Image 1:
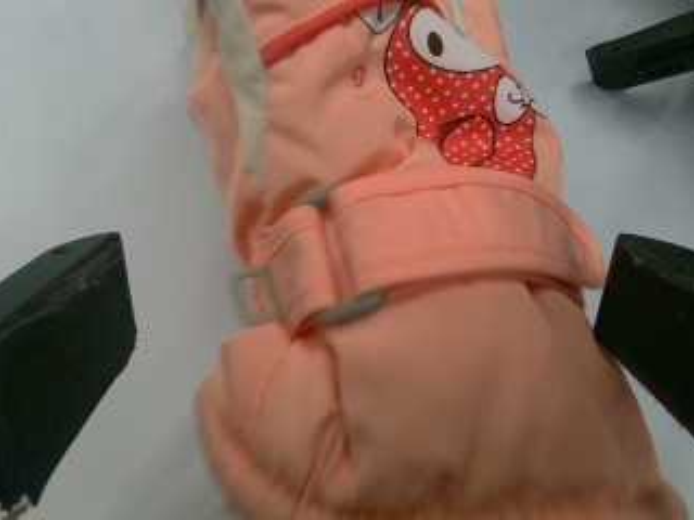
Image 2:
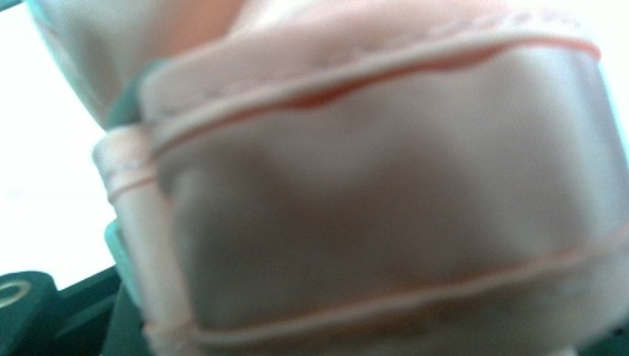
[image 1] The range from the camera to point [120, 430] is 14.6 centimetres.
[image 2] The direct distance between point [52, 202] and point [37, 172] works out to 3.3 centimetres.
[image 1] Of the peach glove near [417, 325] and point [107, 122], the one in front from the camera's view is the peach glove near [417, 325].
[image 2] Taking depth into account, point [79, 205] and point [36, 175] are 5.0 centimetres apart.
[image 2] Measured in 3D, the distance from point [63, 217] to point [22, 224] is 3.3 centimetres.
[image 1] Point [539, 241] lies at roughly 9.9 centimetres from the camera.
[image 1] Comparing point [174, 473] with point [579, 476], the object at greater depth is point [174, 473].
